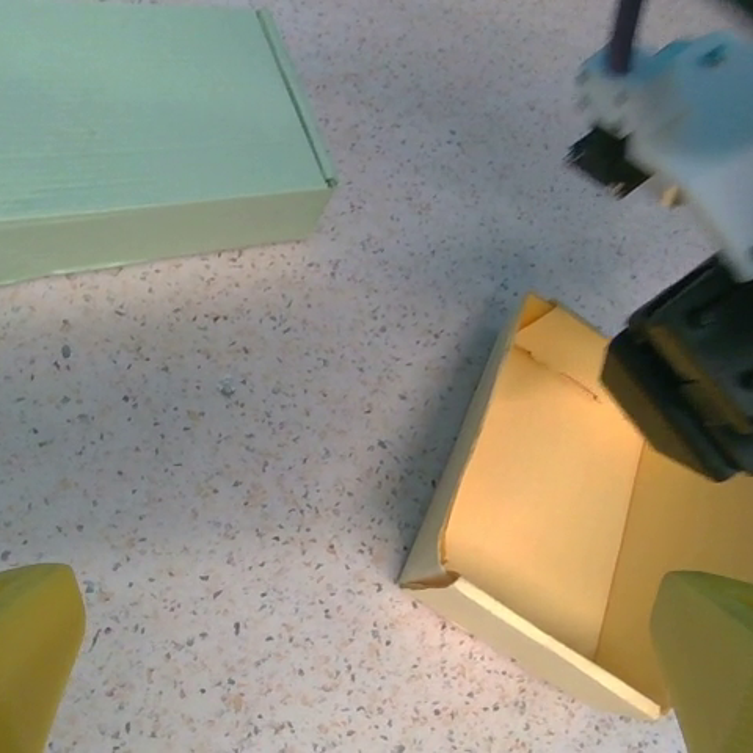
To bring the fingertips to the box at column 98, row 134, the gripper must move 0.10 m left, 0.05 m up and 0.18 m forward.
